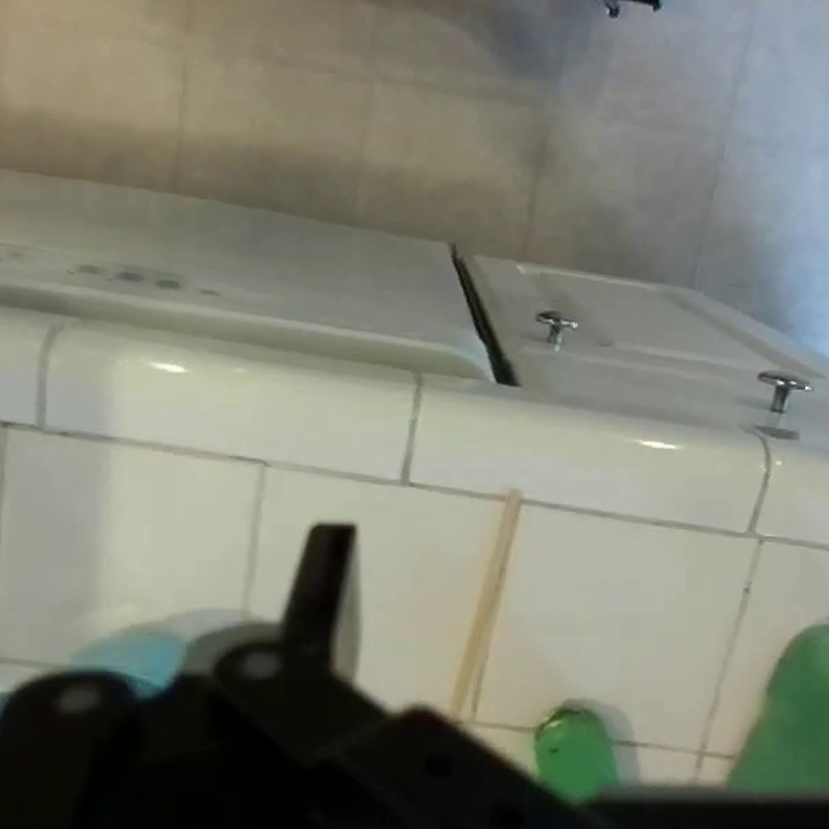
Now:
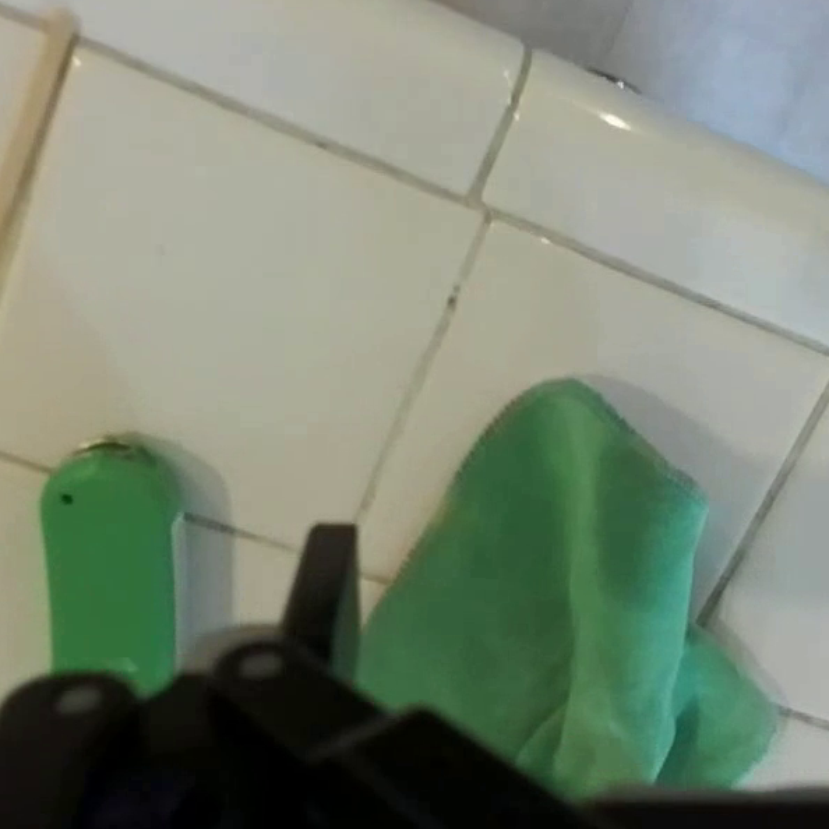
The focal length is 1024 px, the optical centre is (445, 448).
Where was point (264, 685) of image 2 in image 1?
on the gripper
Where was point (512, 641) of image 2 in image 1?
[820, 780]
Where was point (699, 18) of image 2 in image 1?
[782, 155]
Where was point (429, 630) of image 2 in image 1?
[766, 782]
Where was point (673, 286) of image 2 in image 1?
out of view
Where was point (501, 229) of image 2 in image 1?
[769, 545]
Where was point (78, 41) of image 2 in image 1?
[522, 502]
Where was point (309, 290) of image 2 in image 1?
[663, 601]
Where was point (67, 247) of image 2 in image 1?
[525, 606]
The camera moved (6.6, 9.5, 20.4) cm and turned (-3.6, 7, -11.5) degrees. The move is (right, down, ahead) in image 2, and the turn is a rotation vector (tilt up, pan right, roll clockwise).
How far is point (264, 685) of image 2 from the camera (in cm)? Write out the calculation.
In image 1: it moves with the camera, so can't triangulate
Depth by eye ≈ 11.1 cm
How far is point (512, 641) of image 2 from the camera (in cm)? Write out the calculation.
In image 1: (820, 780)
Lens distortion: small
Without the rotation = (820, 780) rotated by (3.6, -7, 11.5) degrees = (616, 753)
Shift in y = 753 - 641 = 112 px
Pixels from centre = 753 - 448 = 305 px
Depth = (focal length · move down - pixels from centre · move ahead) / shift = (1024 · 9.5 - 305 · 20.4) / 112 = (9728 - 6222) / 112 = 3506 / 112 = 31.3 cm
